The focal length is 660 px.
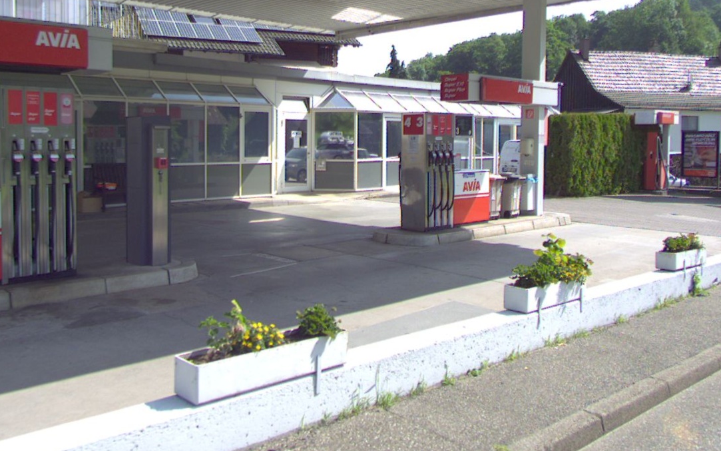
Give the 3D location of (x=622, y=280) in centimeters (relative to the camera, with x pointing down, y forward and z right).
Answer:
(61, 846, 308)

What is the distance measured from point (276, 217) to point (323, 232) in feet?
8.02

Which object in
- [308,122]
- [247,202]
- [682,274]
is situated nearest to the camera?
[682,274]

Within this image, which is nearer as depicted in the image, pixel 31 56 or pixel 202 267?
pixel 31 56

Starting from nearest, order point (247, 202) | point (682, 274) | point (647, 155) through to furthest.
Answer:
point (682, 274) → point (247, 202) → point (647, 155)

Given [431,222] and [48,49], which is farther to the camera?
[431,222]

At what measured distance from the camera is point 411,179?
11.4 metres

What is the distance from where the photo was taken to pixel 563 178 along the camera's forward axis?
2123 cm

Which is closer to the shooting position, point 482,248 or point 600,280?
point 600,280

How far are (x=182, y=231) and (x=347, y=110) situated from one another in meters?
8.82

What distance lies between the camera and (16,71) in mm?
6627

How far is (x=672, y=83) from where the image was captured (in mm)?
50307

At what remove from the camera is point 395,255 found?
968cm

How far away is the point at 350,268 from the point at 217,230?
4.15 m

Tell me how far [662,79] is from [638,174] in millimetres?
30125

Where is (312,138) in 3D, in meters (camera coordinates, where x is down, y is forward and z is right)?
(-2.47, 19.38, -1.44)

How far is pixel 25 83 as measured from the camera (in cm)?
1295

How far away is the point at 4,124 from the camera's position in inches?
244

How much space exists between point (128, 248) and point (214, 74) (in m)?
9.89

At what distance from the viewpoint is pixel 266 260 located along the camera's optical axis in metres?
9.04

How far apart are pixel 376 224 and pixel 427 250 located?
317 cm

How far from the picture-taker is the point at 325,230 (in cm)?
1239

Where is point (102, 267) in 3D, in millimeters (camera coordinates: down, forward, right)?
(477, 7328, -2953)
